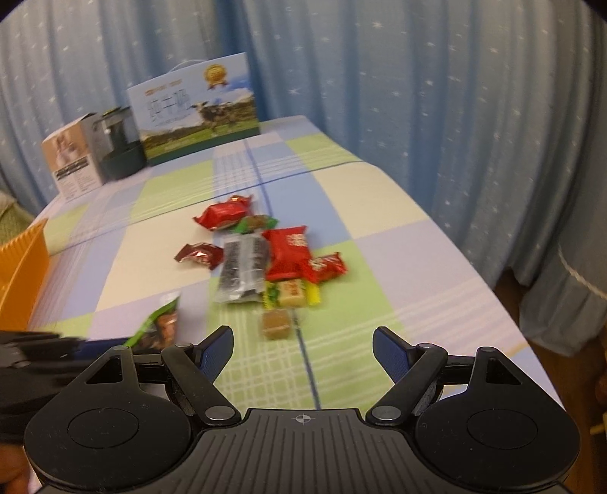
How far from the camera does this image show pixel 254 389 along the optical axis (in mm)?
184

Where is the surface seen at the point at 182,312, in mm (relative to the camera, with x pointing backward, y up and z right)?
(-244, -45, -110)

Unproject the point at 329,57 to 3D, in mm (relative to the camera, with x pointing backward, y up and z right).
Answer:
(-622, 555, 73)

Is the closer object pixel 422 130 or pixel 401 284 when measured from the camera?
pixel 401 284

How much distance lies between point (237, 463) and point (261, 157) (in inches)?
19.59

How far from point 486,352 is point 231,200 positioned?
1.064ft

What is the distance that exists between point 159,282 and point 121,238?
0.146 metres

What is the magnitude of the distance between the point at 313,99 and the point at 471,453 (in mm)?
841

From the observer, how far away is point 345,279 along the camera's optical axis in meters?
0.249

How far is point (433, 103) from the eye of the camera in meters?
0.712

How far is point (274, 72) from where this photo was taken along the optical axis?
65.2cm

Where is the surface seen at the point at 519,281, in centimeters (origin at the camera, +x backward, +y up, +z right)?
(-108.0, -9.1, 104.8)

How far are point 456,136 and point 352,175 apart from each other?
669 mm

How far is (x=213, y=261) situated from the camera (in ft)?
0.929

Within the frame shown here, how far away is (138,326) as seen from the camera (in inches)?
9.26

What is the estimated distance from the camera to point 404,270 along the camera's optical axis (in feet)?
0.815

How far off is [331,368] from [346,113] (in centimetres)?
74.8

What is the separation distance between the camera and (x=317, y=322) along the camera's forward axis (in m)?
0.220

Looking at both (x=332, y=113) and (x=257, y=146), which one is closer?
(x=257, y=146)

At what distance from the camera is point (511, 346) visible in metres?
0.171

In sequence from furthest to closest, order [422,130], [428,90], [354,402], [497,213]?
1. [497,213]
2. [422,130]
3. [428,90]
4. [354,402]

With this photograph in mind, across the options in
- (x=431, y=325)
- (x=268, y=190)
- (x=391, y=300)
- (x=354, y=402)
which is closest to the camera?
(x=354, y=402)

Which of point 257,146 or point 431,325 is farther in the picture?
point 257,146
